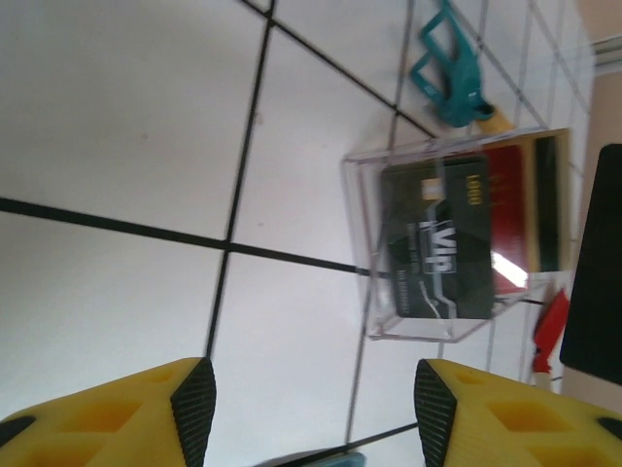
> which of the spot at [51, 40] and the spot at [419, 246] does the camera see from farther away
the spot at [419, 246]
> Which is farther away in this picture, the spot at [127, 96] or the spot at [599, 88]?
the spot at [599, 88]
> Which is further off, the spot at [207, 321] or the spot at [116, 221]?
the spot at [207, 321]
